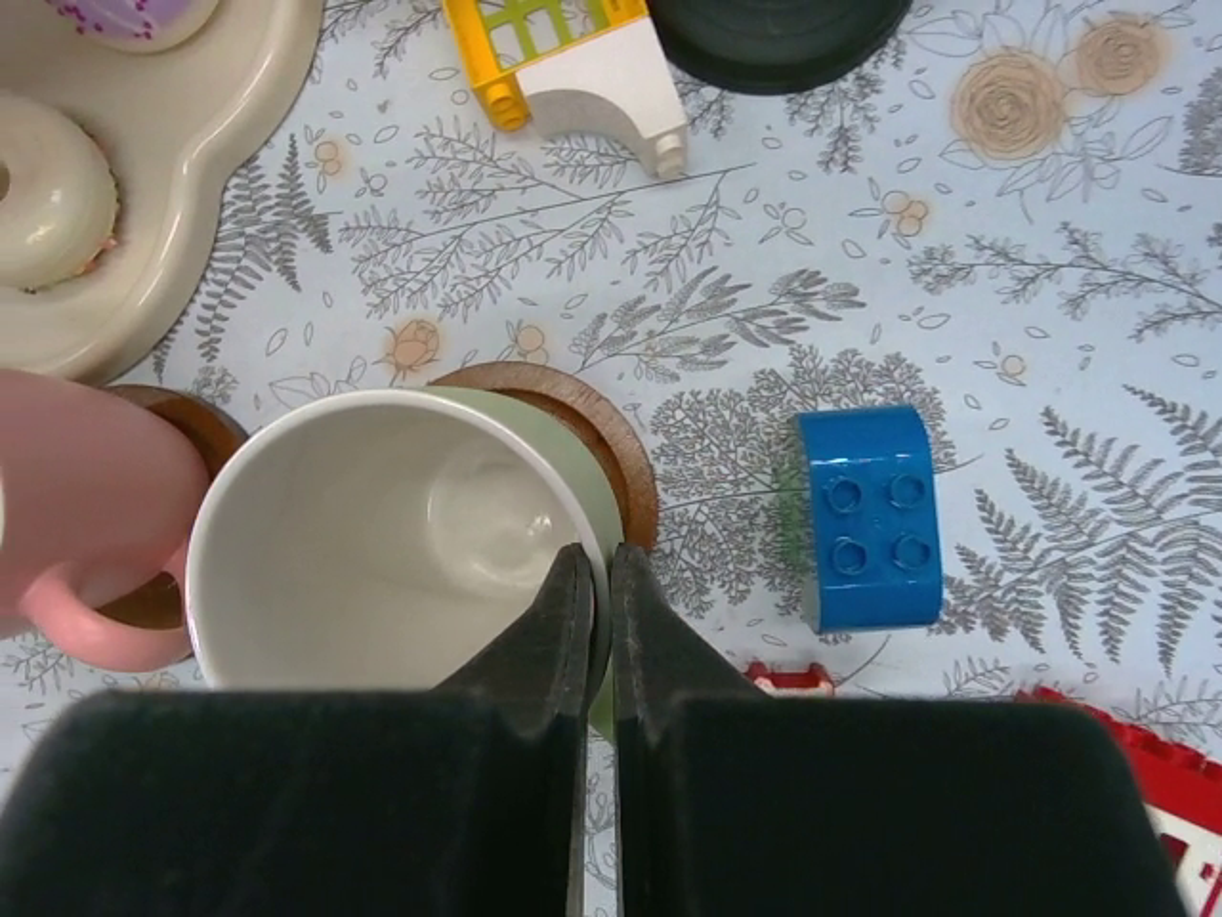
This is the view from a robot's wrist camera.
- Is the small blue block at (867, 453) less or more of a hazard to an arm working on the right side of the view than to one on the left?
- more
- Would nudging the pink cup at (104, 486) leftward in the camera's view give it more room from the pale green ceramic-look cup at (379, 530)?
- yes
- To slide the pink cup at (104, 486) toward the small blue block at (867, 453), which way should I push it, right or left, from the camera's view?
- right
